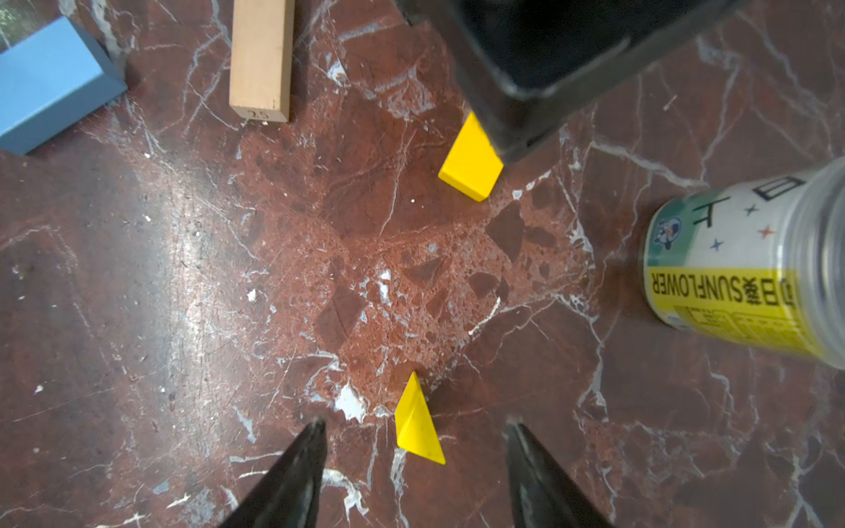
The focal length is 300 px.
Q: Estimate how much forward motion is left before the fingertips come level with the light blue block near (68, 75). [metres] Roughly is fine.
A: Something like 0.10 m.
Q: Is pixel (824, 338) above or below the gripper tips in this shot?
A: Pixel (824, 338) appears above the gripper tips in the shot.
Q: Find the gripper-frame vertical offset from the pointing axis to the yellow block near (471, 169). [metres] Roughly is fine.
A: The gripper's vertical error to the yellow block near (471, 169), expressed in its own frame, is 0.06 m up.
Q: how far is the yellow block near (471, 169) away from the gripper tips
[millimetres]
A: It's 120 mm.
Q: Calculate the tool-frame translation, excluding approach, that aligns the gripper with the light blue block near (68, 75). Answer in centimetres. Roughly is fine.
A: To center the light blue block near (68, 75) on the tool axis, the gripper moves 16 cm to the left and 10 cm up.
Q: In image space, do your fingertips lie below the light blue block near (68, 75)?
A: Yes.
